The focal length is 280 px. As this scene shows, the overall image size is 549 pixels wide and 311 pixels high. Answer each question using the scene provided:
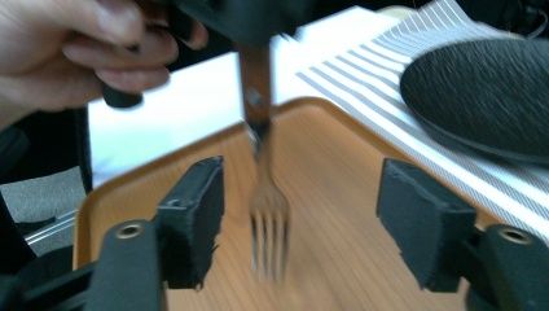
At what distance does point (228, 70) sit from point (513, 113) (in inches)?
13.78

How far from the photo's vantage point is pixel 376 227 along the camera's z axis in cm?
20.3

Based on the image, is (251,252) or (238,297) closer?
(238,297)

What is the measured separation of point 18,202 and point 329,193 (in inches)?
63.95

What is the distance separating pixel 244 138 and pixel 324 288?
0.172 metres

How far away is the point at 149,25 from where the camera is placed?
0.542 ft

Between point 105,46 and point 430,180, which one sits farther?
point 105,46

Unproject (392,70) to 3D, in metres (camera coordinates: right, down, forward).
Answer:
(0.151, -0.107, 0.355)

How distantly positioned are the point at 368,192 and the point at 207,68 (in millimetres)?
336

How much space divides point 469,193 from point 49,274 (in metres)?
0.409

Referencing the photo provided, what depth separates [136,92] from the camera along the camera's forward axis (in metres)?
0.190

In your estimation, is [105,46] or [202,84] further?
[202,84]

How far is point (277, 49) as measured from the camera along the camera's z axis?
17.93 inches

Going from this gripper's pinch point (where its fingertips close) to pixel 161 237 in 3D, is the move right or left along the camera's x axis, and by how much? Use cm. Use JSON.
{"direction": "left", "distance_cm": 3.6}

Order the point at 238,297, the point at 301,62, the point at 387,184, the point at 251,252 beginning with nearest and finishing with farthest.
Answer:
the point at 387,184 → the point at 238,297 → the point at 251,252 → the point at 301,62

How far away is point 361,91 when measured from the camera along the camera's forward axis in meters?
0.332

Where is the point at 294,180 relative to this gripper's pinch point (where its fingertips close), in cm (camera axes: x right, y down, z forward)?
(0.9, 1.6, 13.5)

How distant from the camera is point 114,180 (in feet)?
0.883

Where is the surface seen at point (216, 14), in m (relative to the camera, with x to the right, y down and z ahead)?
(-0.019, -0.047, 0.095)

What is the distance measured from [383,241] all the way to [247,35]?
0.165m

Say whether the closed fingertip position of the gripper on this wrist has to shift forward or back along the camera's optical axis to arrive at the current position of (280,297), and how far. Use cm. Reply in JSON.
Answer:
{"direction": "forward", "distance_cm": 6.7}

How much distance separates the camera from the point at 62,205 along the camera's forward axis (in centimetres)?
123.3

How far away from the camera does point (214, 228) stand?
87 mm

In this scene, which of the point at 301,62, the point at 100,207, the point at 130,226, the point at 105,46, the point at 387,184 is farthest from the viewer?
the point at 301,62

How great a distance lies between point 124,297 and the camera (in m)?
0.047

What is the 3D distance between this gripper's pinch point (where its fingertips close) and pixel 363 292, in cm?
10.9

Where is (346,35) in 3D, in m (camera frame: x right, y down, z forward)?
(0.116, -0.192, 0.450)
